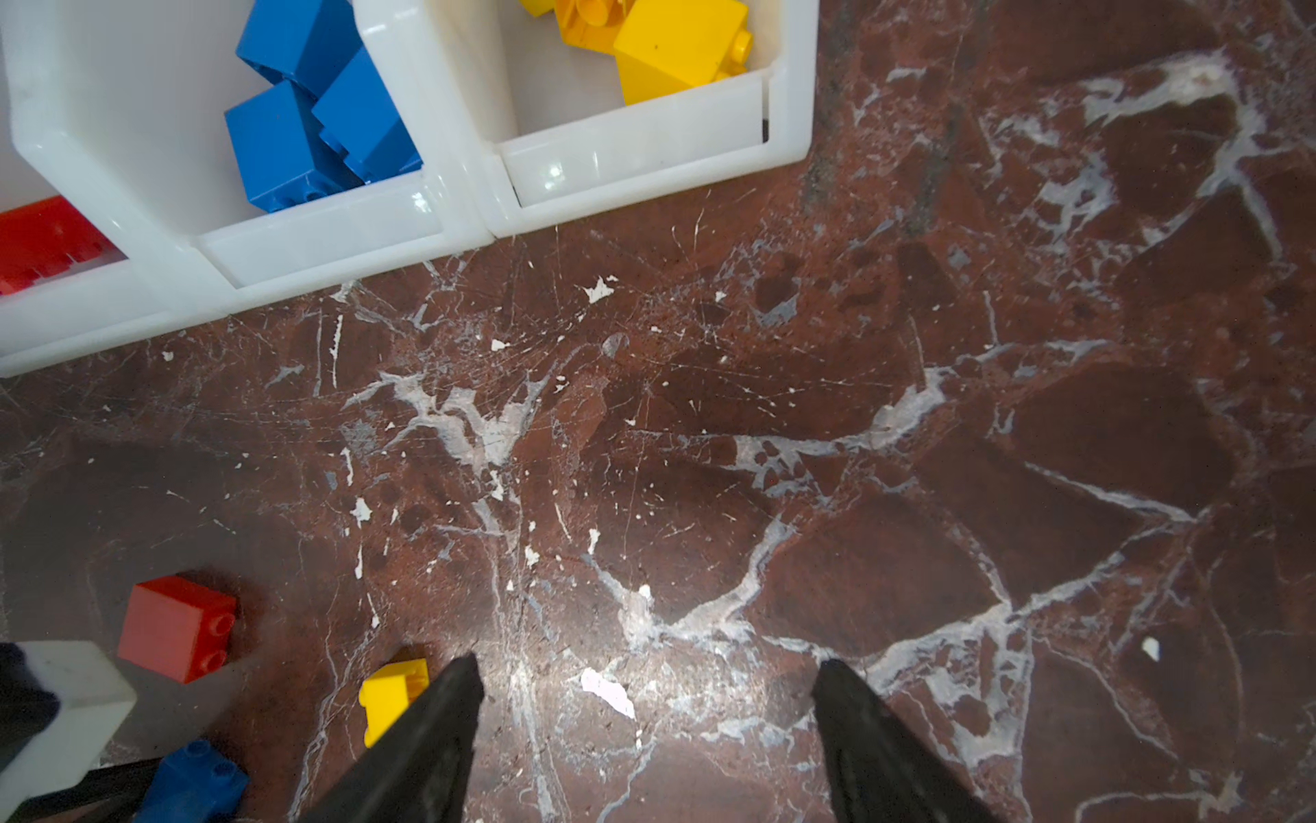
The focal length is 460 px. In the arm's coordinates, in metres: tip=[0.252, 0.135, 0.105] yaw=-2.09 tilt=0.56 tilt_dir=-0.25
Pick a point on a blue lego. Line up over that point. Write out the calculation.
Blue lego: pixel (290, 167)
Where the gripper would land: (676, 560)
Error right in the picture ≈ -0.149 m
Error up in the picture ≈ 0.148 m
Picture right, in the arm's axes = (cos(yaw), sin(yaw)) = (cos(-2.09), sin(-2.09)) = (-0.496, -0.868)
Picture up, in the arm's axes = (-sin(yaw), cos(yaw)) = (0.868, -0.496)
Move = error right · picture right + error up · picture up = -0.149 · (-0.496, -0.868) + 0.148 · (0.868, -0.496) = (0.202, 0.056) m
Goal = tip + move = (0.252, 0.135) + (0.202, 0.056) = (0.454, 0.191) m
Distance to move = √(0.202² + 0.056²) = 0.210 m
Already lined up (within 0.02 m)? 0.210 ≥ 0.02, so no
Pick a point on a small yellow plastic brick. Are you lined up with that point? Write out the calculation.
Small yellow plastic brick: pixel (391, 690)
Where the gripper would land: (676, 560)
Error right in the picture ≈ -0.115 m
Error up in the picture ≈ -0.049 m
Picture right, in the arm's axes = (cos(yaw), sin(yaw)) = (cos(-2.09), sin(-2.09)) = (-0.496, -0.868)
Picture up, in the arm's axes = (-sin(yaw), cos(yaw)) = (0.868, -0.496)
Move = error right · picture right + error up · picture up = -0.115 · (-0.496, -0.868) + (-0.049) · (0.868, -0.496) = (0.015, 0.124) m
Goal = tip + move = (0.252, 0.135) + (0.015, 0.124) = (0.267, 0.259) m
Distance to move = √(0.015² + 0.124²) = 0.125 m
Lined up (within 0.02 m)? 0.125 ≥ 0.02, so no
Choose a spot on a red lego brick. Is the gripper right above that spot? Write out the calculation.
Red lego brick: pixel (180, 618)
Where the gripper would land: (676, 560)
Error right in the picture ≈ -0.216 m
Error up in the picture ≈ -0.027 m
Picture right, in the arm's axes = (cos(yaw), sin(yaw)) = (cos(-2.09), sin(-2.09)) = (-0.496, -0.868)
Picture up, in the arm's axes = (-sin(yaw), cos(yaw)) = (0.868, -0.496)
Move = error right · picture right + error up · picture up = -0.216 · (-0.496, -0.868) + (-0.027) · (0.868, -0.496) = (0.084, 0.201) m
Goal = tip + move = (0.252, 0.135) + (0.084, 0.201) = (0.336, 0.336) m
Distance to move = √(0.084² + 0.201²) = 0.218 m
Lined up (within 0.02 m)? 0.218 ≥ 0.02, so no
